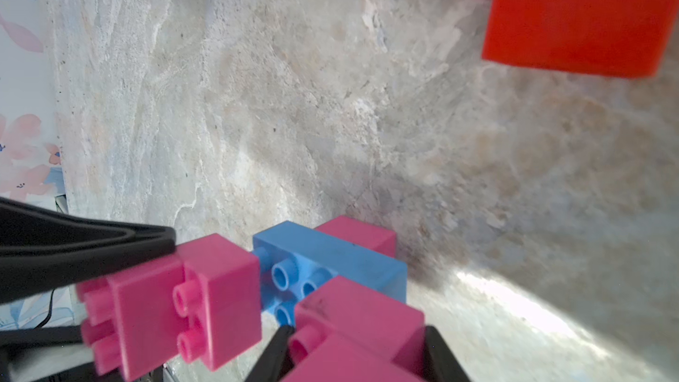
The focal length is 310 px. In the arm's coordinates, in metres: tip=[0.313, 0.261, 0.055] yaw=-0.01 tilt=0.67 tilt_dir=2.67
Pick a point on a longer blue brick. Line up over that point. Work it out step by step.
Longer blue brick: at (300, 255)
Where the gripper would land: (425, 280)
Offset right in the picture ≈ -0.032 m
Offset up in the picture ≈ 0.016 m
Picture right, in the arm's axes = (cos(yaw), sin(yaw)) = (cos(-0.01), sin(-0.01)) = (1.000, -0.010)
Picture up, in the arm's axes = (-sin(yaw), cos(yaw)) = (0.010, 1.000)
Move = offset right × picture right + offset up × picture up = -0.032 × (1.000, -0.010) + 0.016 × (0.010, 1.000) = (-0.032, 0.016) m
Goal = tip + move = (0.313, 0.261) + (-0.032, 0.016) = (0.281, 0.277) m
Distance to move = √((-0.032)² + 0.016²) = 0.036 m
Lined up before the move (within 0.02 m)? 0.036 ≥ 0.02, so no
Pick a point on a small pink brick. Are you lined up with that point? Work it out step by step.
Small pink brick: at (374, 237)
Where the gripper would land: (425, 280)
Offset right in the picture ≈ -0.019 m
Offset up in the picture ≈ 0.016 m
Picture right, in the arm's axes = (cos(yaw), sin(yaw)) = (cos(-0.01), sin(-0.01)) = (1.000, -0.010)
Picture up, in the arm's axes = (-sin(yaw), cos(yaw)) = (0.010, 1.000)
Move = offset right × picture right + offset up × picture up = -0.019 × (1.000, -0.010) + 0.016 × (0.010, 1.000) = (-0.019, 0.016) m
Goal = tip + move = (0.313, 0.261) + (-0.019, 0.016) = (0.294, 0.277) m
Distance to move = √((-0.019)² + 0.016²) = 0.025 m
Lined up (within 0.02 m)? 0.025 ≥ 0.02, so no
